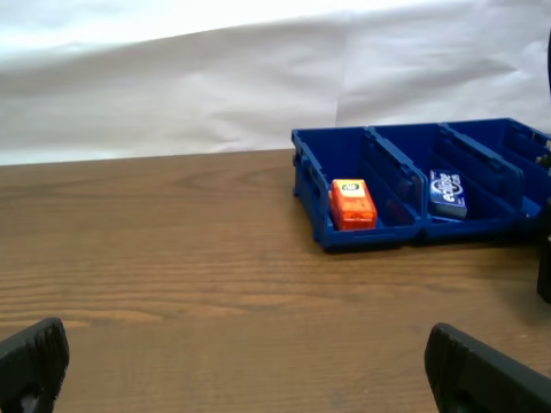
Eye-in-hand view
The picture puts the orange candy at column 350, row 203 at a depth of 395 millimetres.
In this image, the depth of the point at column 308, row 122 is roughly 609 millimetres.
The camera depth at the white cloth backdrop at column 109, row 79 is 529 millimetres.
